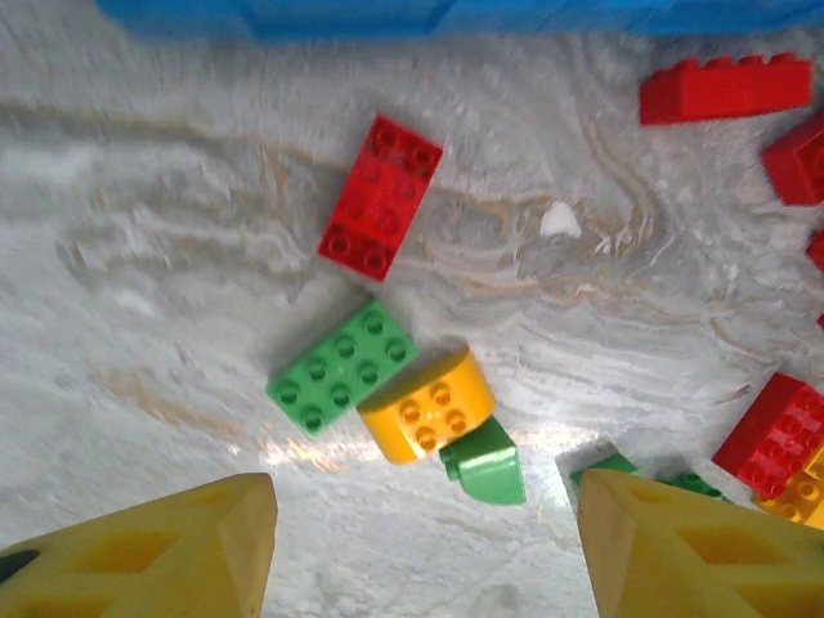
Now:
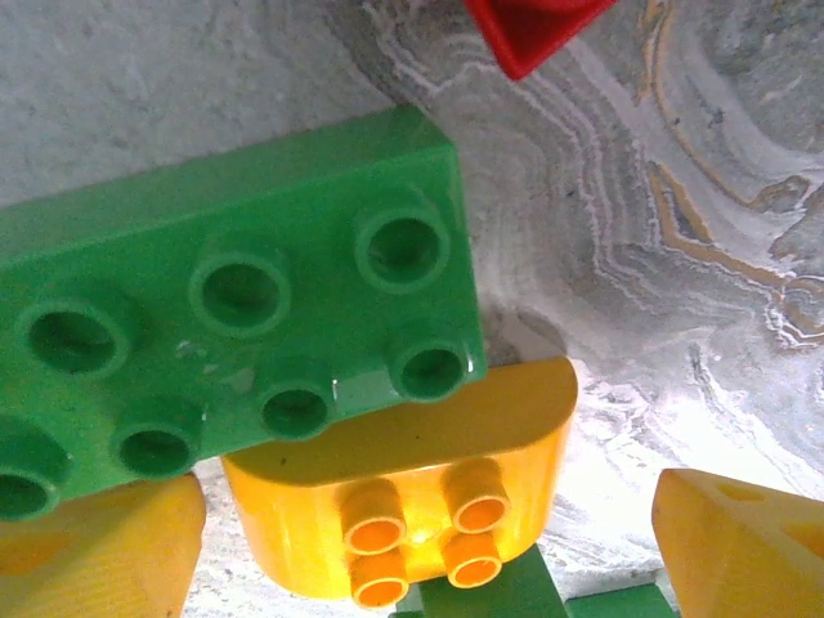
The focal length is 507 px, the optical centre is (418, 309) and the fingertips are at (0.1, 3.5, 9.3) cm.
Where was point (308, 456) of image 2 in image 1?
[382, 396]
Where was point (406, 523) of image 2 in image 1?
[419, 407]
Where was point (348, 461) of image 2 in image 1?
[396, 394]
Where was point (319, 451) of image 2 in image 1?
[385, 393]
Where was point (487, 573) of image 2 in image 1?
[463, 426]
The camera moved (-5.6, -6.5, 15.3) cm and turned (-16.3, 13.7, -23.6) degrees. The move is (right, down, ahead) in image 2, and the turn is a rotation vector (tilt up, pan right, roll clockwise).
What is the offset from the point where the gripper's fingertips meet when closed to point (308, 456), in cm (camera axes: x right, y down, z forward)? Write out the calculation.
Same point in image 1: (382, 396)
Lens distortion: small
Without the rotation = (382, 396) rotated by (16.3, -13.7, 23.6) degrees = (255, 206)
Disparity in y = 206 - 456 = -250 px
Pixels from centre = 206 - 309 = -103 px
Depth = (focal length * move down - pixels from centre * move ahead) / disparity = (507 * (-6.5) - (-103) * 15.3) / (-250) = (-3295.5 - (-1575.9)) / (-250) = -1719.6 / (-250) = 6.9 cm
Right of the camera = (x - centre x) * depth / focal length = (308 - 418) * 6.9 / 507 = -1.5 cm
Down from the camera = (y - centre y) * depth / focal length = (456 - 309) * 6.9 / 507 = 2.0 cm
From the fingertips = (right, down, depth) - fingertips = (-1.5, 2.0, 6.9) - (0.1, 3.5, 9.3) = (-1.6, -1.5, -2.4) cm
Between the fingers? no
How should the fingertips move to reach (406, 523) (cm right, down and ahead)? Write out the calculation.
Same point in image 1: (419, 407)
Lens distortion: small
Without the rotation = (419, 407) rotated by (16.3, -13.7, 23.6) degrees = (288, 232)
Disparity in y = 232 - 523 = -291 px
Pixels from centre = 232 - 309 = -77 px
Depth = (focal length * move down - pixels from centre * move ahead) / disparity = (507 * (-6.5) - (-77) * 15.3) / (-291) = (-3295.5 - (-1178.1)) / (-291) = -2117.4 / (-291) = 7.3 cm
Right of the camera = (x - centre x) * depth / focal length = (406 - 418) * 7.3 / 507 = -0.2 cm
Down from the camera = (y - centre y) * depth / focal length = (523 - 309) * 7.3 / 507 = 3.1 cm
From the fingertips = (right, down, depth) - fingertips = (-0.2, 3.1, 7.3) - (0.1, 3.5, 9.3) = (-0.3, -0.4, -2.0) cm
Between the fingers? maybe
